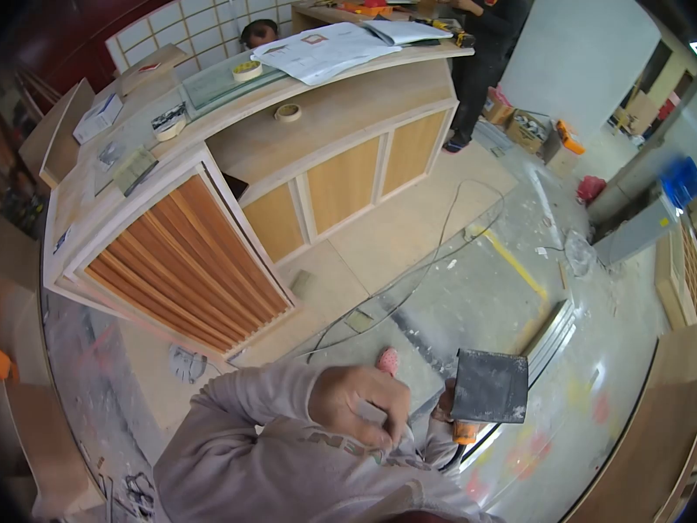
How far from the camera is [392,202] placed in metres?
1.497

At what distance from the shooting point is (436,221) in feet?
5.098

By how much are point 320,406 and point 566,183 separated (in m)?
2.775

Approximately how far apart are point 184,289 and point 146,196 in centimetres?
35.3

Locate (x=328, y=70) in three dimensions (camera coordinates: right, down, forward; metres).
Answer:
(-0.057, -0.510, 0.582)

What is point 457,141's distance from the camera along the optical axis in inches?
68.94

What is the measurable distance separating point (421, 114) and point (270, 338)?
123.6 centimetres

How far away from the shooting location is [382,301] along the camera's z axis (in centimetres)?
146.6

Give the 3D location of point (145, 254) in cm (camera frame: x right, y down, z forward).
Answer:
(-53.1, -1.9, 55.2)

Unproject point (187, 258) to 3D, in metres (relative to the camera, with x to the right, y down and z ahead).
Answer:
(-0.452, -0.009, 0.654)

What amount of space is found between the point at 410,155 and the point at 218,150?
881 millimetres

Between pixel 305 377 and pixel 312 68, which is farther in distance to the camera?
pixel 312 68

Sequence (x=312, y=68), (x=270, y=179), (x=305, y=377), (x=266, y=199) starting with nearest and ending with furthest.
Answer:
(x=305, y=377) → (x=312, y=68) → (x=270, y=179) → (x=266, y=199)

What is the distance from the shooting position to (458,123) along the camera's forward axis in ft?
5.577

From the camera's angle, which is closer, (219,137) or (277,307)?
(219,137)

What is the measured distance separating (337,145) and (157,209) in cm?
60.9

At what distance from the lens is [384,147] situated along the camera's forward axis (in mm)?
1031

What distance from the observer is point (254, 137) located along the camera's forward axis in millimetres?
902

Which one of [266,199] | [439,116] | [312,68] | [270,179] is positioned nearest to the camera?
[312,68]

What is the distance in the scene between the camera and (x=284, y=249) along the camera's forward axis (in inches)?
51.17

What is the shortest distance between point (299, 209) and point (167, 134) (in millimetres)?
612

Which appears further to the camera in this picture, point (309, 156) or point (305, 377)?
point (309, 156)

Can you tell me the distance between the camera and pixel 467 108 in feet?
4.932
